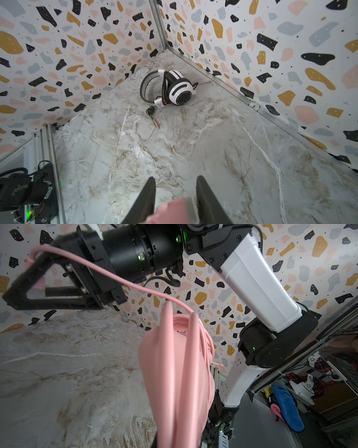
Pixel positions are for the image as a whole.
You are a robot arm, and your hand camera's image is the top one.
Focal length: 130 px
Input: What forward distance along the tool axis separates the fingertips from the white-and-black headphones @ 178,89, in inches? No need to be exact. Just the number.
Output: 15
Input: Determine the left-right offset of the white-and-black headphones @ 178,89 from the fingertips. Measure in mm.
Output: 12 to the right
